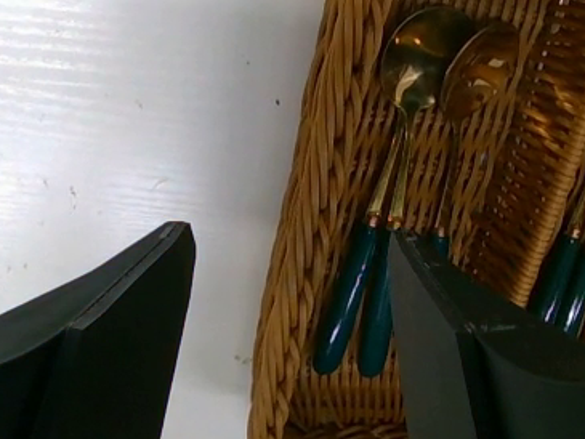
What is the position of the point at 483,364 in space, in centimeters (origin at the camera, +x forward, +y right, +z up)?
(7.3, 2.2, -1.7)

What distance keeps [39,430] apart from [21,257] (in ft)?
0.748

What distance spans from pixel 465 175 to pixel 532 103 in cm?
4.5

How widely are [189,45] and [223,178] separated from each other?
61 millimetres

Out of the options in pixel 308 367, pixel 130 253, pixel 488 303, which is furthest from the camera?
pixel 308 367

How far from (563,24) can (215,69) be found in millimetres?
147

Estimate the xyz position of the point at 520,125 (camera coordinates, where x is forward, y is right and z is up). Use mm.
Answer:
(278, 102, 42)

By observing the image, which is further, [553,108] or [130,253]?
[553,108]

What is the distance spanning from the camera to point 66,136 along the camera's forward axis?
0.263m

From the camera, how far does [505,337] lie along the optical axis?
82 millimetres

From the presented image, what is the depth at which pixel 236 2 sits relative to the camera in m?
0.250

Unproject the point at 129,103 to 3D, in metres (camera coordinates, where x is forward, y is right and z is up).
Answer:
(0.261, -0.068, 0.049)

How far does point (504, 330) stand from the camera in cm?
8.5

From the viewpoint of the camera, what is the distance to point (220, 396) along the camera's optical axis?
0.336m

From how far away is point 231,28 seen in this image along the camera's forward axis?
254 millimetres

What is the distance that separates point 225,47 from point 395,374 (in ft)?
0.630

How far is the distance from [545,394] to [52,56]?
0.241m

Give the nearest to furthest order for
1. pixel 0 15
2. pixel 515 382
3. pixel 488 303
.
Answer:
1. pixel 515 382
2. pixel 488 303
3. pixel 0 15

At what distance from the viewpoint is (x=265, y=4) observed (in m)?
0.252

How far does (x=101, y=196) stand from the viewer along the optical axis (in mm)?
277

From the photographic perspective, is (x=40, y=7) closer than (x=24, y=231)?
Yes

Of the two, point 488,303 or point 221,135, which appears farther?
point 221,135

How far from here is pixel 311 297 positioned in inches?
9.83
